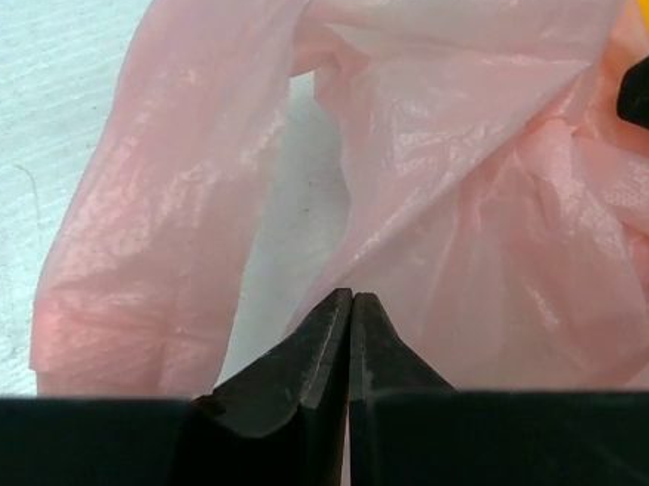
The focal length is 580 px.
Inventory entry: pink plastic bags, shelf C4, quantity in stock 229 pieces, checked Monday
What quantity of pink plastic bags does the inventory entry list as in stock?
The entry lists 229 pieces in stock.
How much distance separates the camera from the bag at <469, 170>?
roughly 149 millimeters
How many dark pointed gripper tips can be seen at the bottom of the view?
Two
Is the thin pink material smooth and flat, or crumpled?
Crumpled and creased
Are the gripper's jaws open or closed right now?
The gripper looks closed, with its two dark tips together.
